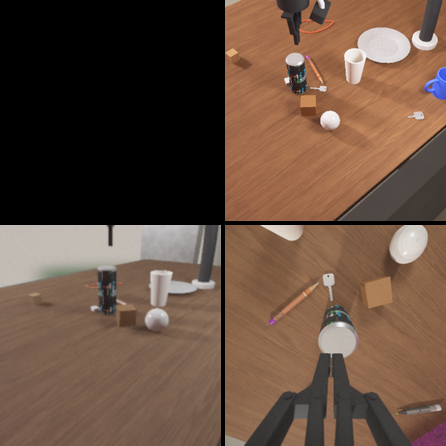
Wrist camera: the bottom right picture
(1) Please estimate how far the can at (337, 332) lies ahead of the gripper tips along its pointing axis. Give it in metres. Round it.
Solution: 0.05 m.
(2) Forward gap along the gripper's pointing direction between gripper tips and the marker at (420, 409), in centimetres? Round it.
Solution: 18 cm.
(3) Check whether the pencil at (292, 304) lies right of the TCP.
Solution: No.
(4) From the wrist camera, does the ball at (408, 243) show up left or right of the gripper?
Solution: Right.
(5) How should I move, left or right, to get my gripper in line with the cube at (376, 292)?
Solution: Right.
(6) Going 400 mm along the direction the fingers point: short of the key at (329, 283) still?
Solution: No.
